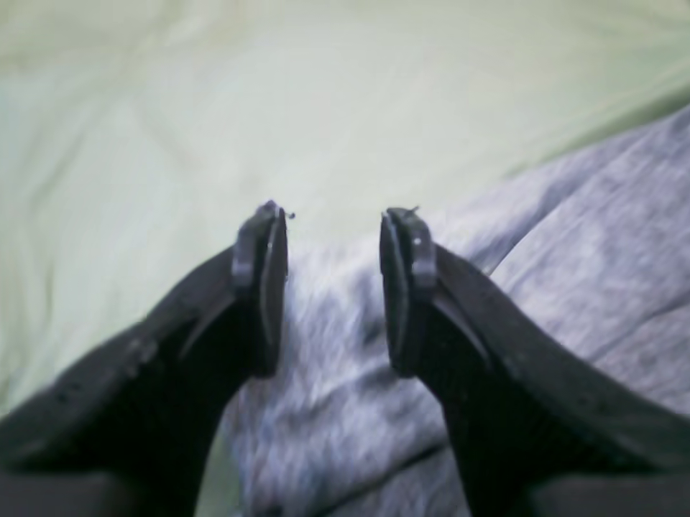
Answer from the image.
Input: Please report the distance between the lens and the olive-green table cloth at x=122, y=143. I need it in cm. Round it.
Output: 26 cm or so.
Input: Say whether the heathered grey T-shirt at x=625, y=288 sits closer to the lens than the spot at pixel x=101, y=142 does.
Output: yes
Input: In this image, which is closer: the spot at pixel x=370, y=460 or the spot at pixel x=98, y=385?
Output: Closer: the spot at pixel x=98, y=385
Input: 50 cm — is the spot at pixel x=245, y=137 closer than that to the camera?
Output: yes
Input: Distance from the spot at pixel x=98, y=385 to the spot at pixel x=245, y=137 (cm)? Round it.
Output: Looks like 23 cm.
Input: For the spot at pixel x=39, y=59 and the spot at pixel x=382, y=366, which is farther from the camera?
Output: The more distant is the spot at pixel x=39, y=59.
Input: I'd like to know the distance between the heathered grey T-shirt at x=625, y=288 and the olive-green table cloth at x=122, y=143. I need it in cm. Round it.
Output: Roughly 31 cm in a straight line.
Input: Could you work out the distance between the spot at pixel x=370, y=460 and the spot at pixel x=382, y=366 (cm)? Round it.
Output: I'd say 4 cm.
